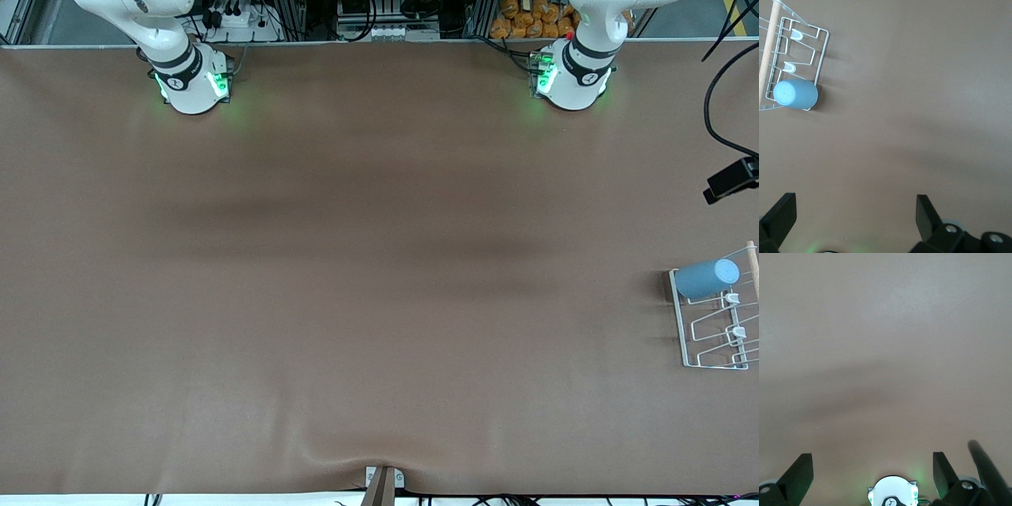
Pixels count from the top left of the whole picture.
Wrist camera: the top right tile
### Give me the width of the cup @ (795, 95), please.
6.6 cm

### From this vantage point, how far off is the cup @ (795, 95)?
44.2 cm from the camera.

